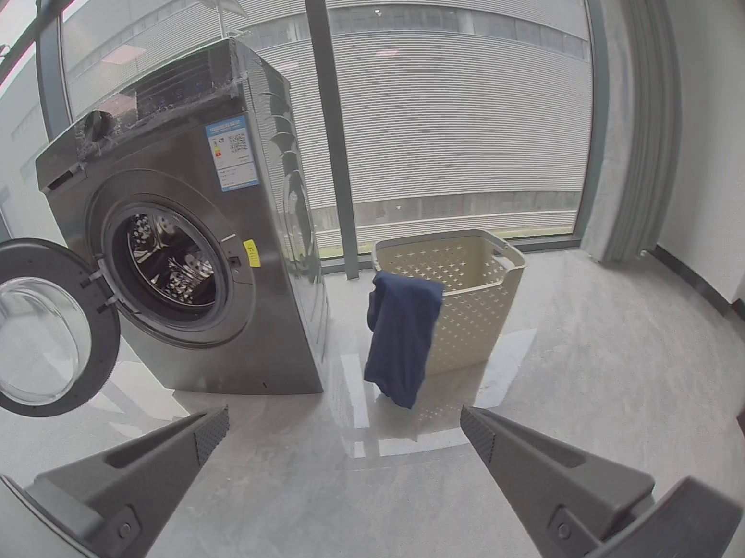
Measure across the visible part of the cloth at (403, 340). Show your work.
True size ≈ 12.6 cm
Endpoints: (373, 333), (430, 346)
Apparent size = √((430 − 373)² + (346 − 333)²) = 58 px
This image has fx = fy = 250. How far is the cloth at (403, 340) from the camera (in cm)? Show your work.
Depth = focal length × true size / apparent size = 250 × 12.6 / 58 = 54.3 cm
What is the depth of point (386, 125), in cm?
97.7
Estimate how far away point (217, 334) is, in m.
0.568
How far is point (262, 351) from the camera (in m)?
0.586
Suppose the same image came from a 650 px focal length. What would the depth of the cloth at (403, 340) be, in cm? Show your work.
Depth = focal length × true size / apparent size = 650 × 12.6 / 58 = 141.2 cm
